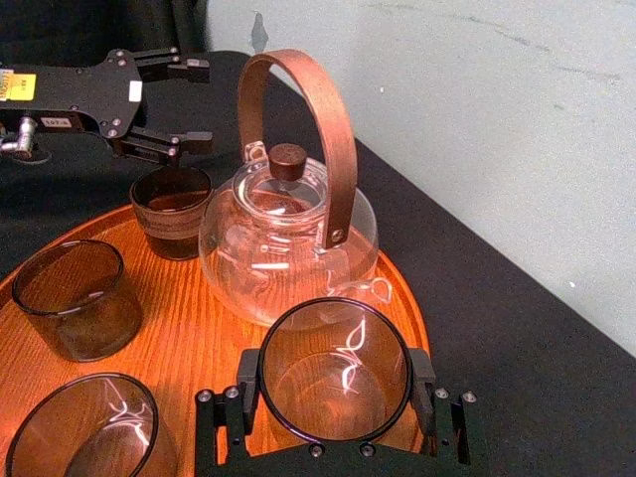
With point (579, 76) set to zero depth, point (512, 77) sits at 4.4 cm.
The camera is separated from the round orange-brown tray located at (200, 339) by 29.5 cm.
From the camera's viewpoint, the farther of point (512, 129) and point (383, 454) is point (512, 129).
